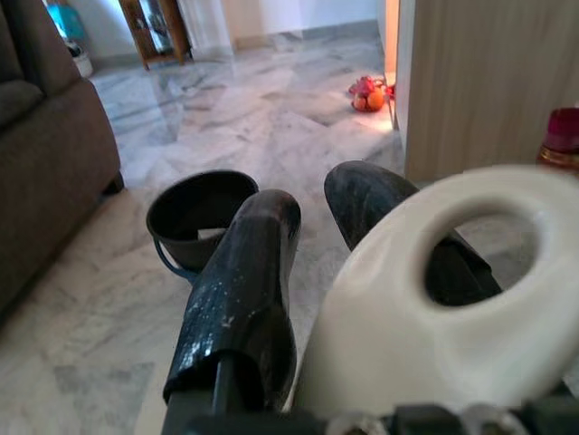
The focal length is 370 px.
Query: Give the depth of pixel (x=428, y=71) relative to the camera. Give it in inches. Roughly is fine.
Result: 41 inches
Query: I want the depth gap: how far behind pixel (x=223, y=405) is pixel (x=251, y=187)? Give it in inches. Roughly is fine.
Result: 35 inches
Query: Depth estimate for pixel (x=152, y=410), please. Give it in inches. Roughly is fine.
Result: 33 inches
Query: What's the z-distance of pixel (x=533, y=395) from the camera? Give it in inches. Roughly is fine.
Result: 3 inches
Query: Need depth of pixel (x=444, y=19) from the camera. Give it in inches. Roughly is fine.
Result: 38 inches
